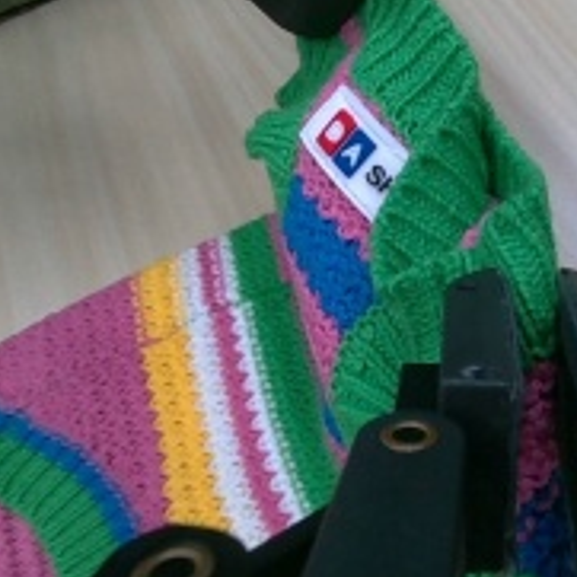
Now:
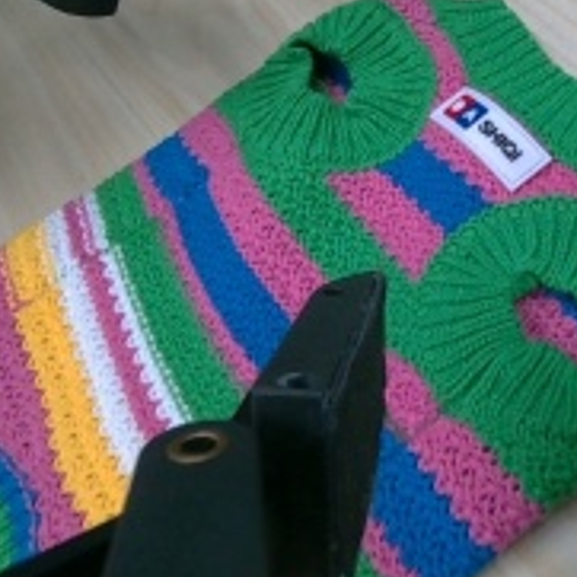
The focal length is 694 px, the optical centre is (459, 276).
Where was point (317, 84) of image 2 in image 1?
hidden
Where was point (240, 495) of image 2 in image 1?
on the gripper
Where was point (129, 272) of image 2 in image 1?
[257, 332]
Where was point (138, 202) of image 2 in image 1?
[272, 260]
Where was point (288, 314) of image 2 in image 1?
hidden
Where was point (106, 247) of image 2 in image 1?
[237, 300]
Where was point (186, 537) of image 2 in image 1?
on the gripper
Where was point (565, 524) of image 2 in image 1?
out of view
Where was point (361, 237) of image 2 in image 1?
hidden
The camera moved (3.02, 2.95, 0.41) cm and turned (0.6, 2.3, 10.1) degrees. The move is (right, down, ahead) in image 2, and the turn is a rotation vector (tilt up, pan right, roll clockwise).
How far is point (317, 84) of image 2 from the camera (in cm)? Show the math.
Same point in image 1: hidden, so can't triangulate
Depth ≈ 21.2 cm
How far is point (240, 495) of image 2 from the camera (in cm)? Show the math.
Same point in image 1: it moves with the camera, so can't triangulate
Depth ≈ 6.2 cm
